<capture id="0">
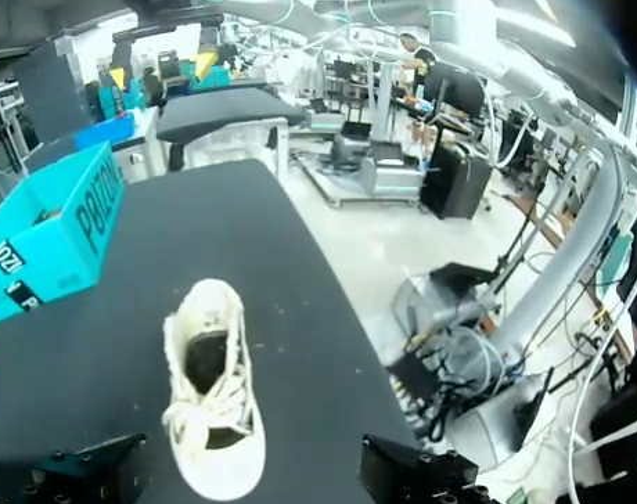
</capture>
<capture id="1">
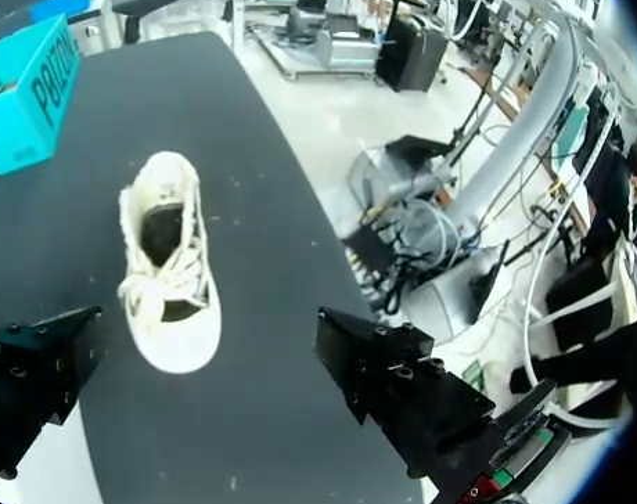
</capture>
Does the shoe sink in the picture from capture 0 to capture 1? no
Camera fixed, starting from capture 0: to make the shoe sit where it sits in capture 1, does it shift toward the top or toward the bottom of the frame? toward the top
